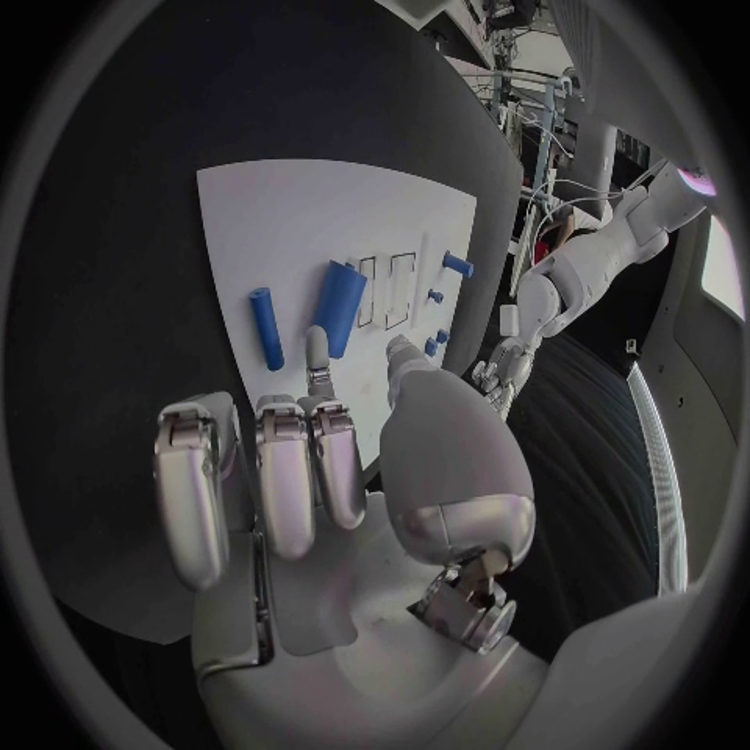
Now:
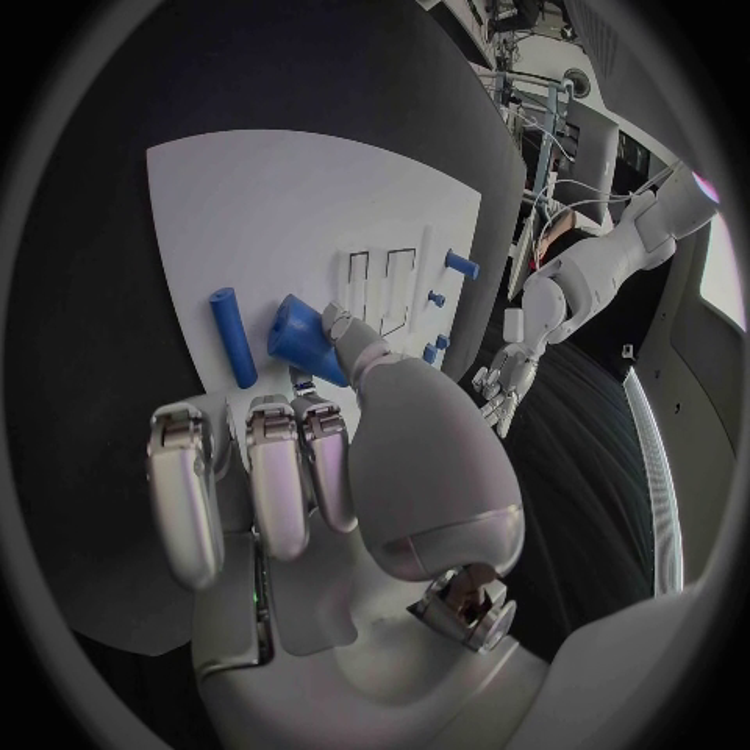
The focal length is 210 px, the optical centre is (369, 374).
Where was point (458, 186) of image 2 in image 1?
[454, 194]
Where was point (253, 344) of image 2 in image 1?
[283, 335]
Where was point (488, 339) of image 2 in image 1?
[489, 334]
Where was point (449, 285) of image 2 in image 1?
[447, 283]
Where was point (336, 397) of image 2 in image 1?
[348, 383]
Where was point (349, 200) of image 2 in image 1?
[359, 215]
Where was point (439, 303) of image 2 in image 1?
[438, 300]
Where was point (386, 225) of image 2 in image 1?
[390, 234]
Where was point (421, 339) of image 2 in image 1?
[422, 334]
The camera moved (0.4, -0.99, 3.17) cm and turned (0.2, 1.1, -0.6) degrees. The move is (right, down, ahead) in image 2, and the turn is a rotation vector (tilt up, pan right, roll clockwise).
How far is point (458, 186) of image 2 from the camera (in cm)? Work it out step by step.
In image 1: (454, 194)
Lens distortion: too large to triangulate
Depth ≈ 22.3 cm
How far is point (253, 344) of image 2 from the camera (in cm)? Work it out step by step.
In image 1: (283, 335)
Lens distortion: too large to triangulate
Depth ≈ 13.1 cm
